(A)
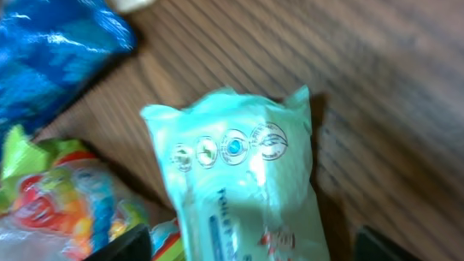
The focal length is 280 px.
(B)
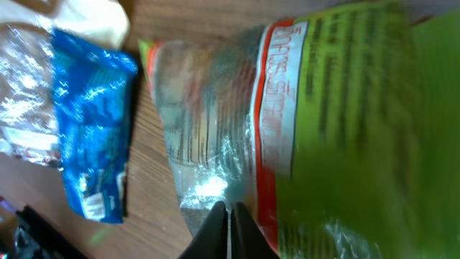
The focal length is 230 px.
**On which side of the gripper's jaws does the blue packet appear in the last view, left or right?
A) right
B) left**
B)

